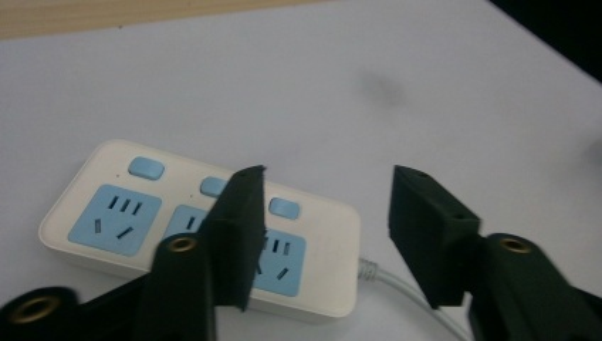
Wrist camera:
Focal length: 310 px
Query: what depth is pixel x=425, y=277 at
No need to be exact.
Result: 8 cm.
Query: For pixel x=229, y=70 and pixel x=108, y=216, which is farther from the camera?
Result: Pixel x=229, y=70.
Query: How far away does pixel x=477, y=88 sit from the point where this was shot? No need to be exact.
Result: 37 cm.
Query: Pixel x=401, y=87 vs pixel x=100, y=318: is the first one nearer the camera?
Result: No.
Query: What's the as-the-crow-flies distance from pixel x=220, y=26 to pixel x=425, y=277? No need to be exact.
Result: 31 cm.
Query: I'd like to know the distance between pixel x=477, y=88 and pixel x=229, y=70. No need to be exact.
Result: 29 cm.
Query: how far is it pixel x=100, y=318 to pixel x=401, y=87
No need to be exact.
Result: 33 cm.
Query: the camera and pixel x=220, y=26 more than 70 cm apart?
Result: No.
